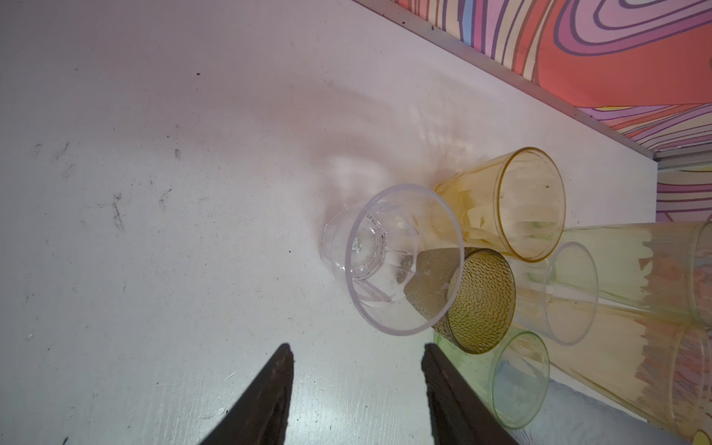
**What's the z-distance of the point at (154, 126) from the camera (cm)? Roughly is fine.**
Approximately 17 cm.

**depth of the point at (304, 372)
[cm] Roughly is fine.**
Approximately 21 cm.

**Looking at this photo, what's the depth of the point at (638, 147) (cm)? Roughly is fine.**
Approximately 49 cm.

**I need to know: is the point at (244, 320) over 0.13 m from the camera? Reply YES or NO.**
YES.

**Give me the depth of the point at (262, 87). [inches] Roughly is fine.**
Approximately 8 in.

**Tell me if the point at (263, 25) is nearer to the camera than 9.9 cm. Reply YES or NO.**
NO.

